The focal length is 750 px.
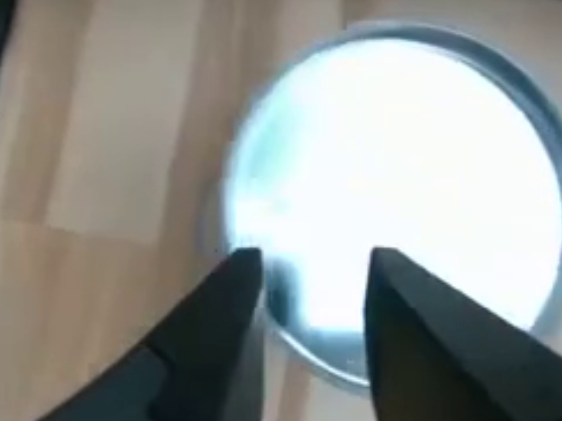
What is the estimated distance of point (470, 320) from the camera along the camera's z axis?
0.081 meters

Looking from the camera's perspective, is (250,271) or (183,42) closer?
(250,271)

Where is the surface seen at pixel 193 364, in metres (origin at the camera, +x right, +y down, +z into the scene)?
(-0.008, 0.014, 0.069)

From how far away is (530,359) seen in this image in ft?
0.238

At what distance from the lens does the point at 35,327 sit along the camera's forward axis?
20.1cm

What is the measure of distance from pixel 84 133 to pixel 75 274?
40mm

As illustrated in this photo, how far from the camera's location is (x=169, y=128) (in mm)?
213

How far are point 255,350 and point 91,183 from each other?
146mm

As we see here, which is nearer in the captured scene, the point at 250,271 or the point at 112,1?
the point at 250,271

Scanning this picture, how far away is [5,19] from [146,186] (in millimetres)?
62

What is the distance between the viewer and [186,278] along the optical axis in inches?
8.25

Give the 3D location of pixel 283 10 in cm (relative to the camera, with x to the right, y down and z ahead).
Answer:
(0.1, -6.1, 22.2)

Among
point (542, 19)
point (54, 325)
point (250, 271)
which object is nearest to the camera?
point (250, 271)

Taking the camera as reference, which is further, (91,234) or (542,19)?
(542,19)

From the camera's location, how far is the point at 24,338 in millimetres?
200

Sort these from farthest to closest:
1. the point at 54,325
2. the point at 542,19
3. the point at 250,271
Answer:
the point at 542,19 > the point at 54,325 > the point at 250,271

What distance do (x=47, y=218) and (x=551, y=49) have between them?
6.41 inches

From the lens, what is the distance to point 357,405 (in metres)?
0.214

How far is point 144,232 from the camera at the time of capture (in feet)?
0.685

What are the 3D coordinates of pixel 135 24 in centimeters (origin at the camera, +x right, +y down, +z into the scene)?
(-4.3, -5.5, 21.4)

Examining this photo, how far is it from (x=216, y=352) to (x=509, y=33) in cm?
19.4

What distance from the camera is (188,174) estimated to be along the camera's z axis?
0.213 metres
